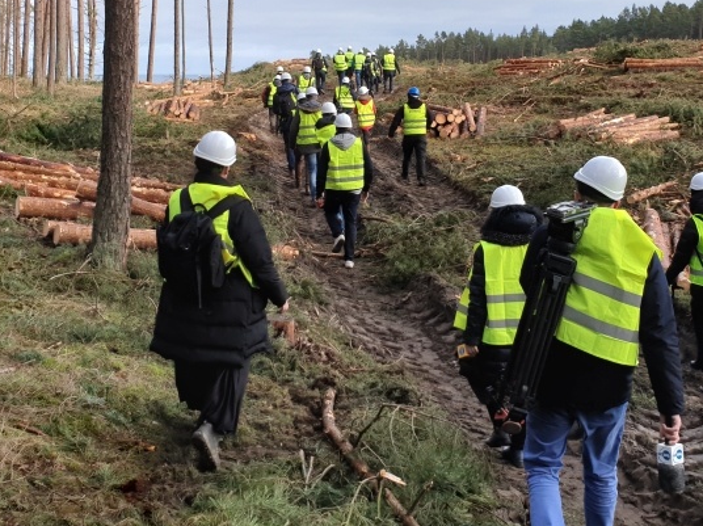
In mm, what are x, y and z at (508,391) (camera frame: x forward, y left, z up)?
(3878, -846, -682)

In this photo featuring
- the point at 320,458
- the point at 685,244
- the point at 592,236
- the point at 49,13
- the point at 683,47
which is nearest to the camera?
the point at 592,236

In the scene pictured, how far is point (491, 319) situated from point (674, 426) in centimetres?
151

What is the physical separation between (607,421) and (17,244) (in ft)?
21.4

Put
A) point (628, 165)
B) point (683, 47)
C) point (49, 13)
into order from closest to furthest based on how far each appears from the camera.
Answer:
point (628, 165) → point (49, 13) → point (683, 47)

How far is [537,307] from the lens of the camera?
3699 millimetres

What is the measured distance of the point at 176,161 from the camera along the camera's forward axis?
13.9m

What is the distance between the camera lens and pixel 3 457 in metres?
3.92

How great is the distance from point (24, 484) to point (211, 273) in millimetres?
1387

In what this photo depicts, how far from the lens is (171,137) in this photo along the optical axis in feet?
54.8

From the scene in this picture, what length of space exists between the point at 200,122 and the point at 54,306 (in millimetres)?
15448

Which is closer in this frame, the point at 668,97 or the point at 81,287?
the point at 81,287

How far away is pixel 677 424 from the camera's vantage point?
12.3ft

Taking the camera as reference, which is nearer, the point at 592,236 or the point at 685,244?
the point at 592,236

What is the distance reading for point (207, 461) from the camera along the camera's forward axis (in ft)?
14.5

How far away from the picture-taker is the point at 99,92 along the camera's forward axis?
2669 cm

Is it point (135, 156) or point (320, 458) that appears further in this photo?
point (135, 156)

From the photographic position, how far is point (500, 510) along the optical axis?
490cm

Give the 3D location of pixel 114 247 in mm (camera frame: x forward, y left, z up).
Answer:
(7499, 2445, 179)

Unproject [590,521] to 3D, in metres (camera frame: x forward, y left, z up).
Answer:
(4.04, -1.33, -1.42)

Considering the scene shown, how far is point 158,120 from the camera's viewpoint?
1767cm

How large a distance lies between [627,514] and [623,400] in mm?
1892

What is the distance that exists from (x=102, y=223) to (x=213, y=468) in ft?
12.6
